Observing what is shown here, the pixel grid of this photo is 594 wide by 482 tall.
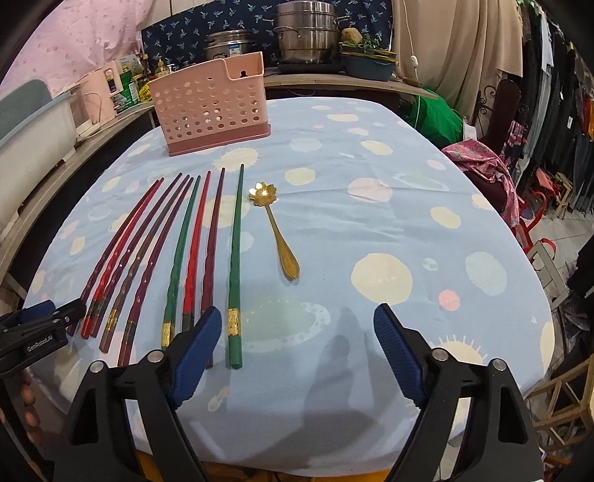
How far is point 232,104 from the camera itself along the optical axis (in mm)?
290

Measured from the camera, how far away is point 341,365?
0.124 m

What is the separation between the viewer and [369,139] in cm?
31.5

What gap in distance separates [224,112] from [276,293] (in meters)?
0.295

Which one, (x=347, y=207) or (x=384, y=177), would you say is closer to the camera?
(x=347, y=207)

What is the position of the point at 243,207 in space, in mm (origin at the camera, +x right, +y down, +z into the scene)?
(-54, -42, 222)

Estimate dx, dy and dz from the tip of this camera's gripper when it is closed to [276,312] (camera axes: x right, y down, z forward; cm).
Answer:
(-1.6, 0.6, 2.0)

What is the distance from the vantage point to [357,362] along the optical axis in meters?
0.124

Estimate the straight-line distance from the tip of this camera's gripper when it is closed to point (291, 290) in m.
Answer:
0.032

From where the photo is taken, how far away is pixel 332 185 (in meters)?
0.235

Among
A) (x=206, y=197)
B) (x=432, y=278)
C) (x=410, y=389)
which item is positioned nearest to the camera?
(x=410, y=389)

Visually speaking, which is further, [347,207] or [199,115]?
[199,115]

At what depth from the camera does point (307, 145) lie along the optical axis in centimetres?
30.2

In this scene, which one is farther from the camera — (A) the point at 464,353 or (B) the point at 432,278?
(B) the point at 432,278

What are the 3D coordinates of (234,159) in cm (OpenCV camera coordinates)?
(-8.9, -12.3, 29.2)

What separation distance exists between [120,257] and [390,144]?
0.387m

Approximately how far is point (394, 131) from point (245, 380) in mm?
424

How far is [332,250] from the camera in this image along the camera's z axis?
0.593ft

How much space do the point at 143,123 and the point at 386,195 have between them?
0.861 m

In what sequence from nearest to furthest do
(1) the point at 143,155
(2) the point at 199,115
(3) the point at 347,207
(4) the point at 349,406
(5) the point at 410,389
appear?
(5) the point at 410,389
(4) the point at 349,406
(3) the point at 347,207
(2) the point at 199,115
(1) the point at 143,155

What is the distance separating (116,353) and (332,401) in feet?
0.534

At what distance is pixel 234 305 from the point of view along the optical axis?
148 millimetres

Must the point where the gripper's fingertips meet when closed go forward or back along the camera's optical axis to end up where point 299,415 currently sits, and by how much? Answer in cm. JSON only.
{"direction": "back", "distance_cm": 2.5}

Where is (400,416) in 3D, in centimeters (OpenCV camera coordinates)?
(5.9, 9.7, 9.8)

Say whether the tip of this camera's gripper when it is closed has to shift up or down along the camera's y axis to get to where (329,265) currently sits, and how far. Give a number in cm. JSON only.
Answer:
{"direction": "up", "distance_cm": 2.4}

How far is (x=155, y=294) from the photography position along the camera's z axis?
160mm

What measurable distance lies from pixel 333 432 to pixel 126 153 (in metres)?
0.628
